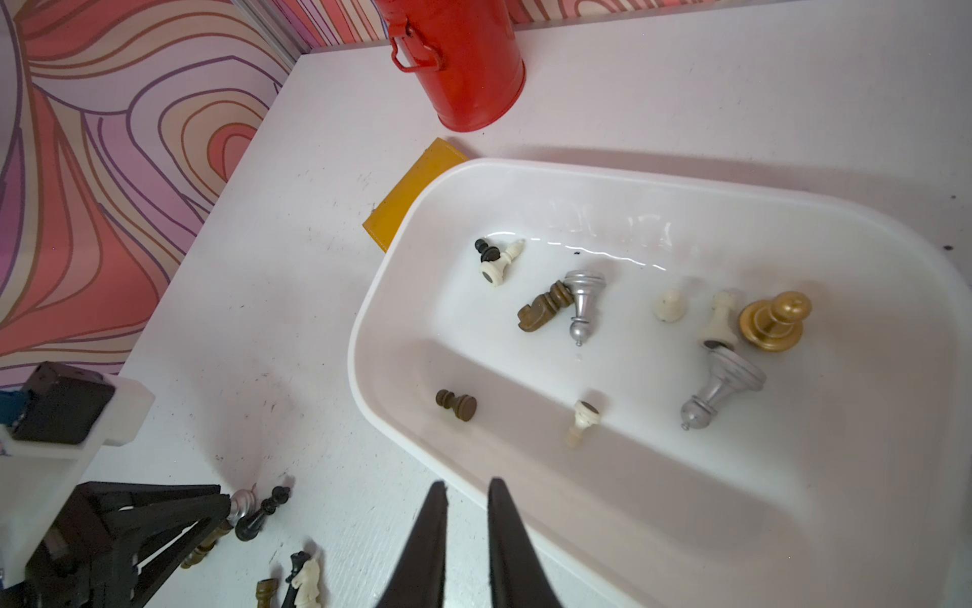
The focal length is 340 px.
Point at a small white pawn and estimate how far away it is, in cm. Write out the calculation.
Position in the image: (717, 334)
Edge pixels: (717, 346), (721, 291)
Size in pixels = sqrt((721 - 717)**2 + (346 - 291)**2) = 55 px
Actual size ~ 2.9 cm
Depth = focal length * actual size / size in pixels = 340 * 2.9 / 55 = 17.9 cm
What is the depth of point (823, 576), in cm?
14.8
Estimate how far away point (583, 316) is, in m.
0.216
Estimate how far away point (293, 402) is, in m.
0.310
